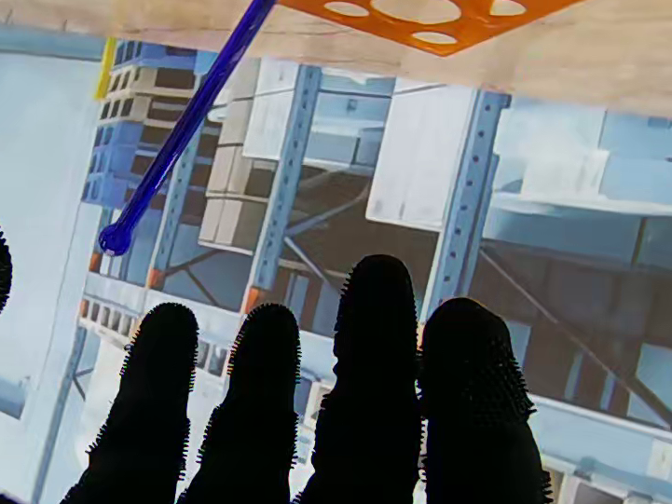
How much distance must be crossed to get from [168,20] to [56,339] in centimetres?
32.0

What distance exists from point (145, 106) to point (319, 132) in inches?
6.98

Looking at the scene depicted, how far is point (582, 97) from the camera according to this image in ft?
1.322

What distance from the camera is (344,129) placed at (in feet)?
1.475

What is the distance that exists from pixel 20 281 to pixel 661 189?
56.1cm

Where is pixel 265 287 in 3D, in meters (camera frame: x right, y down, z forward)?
(-0.063, 0.031, 0.440)

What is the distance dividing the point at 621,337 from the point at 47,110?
1.822ft

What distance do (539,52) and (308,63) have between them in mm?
180

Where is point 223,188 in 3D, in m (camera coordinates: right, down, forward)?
(-0.104, -0.058, 0.458)

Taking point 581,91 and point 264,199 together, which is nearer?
point 581,91

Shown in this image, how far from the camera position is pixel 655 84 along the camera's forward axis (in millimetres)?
356

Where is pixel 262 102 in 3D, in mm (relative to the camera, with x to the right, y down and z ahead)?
(-68, -136, 464)

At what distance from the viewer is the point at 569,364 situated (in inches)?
16.01

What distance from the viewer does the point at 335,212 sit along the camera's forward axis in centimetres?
44.2

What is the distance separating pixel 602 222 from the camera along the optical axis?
16.33 inches

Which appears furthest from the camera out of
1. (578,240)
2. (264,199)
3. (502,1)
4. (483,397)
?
(264,199)

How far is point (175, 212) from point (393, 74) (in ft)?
0.727

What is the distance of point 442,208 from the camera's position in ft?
1.414

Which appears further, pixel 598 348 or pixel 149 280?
pixel 149 280

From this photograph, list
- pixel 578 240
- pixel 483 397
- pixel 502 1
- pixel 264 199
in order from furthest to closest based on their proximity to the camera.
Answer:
1. pixel 264 199
2. pixel 578 240
3. pixel 502 1
4. pixel 483 397

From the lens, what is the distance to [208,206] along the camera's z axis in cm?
45.8

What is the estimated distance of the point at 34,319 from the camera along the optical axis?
1.562 ft

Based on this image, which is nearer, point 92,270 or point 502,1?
point 502,1
